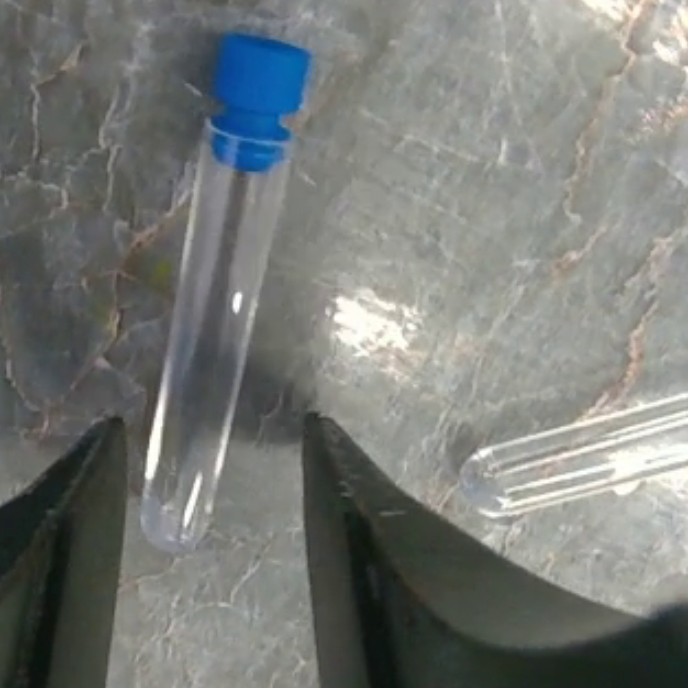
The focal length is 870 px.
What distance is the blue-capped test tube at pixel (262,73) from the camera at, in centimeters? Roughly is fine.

12

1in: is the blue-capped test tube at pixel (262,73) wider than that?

No.

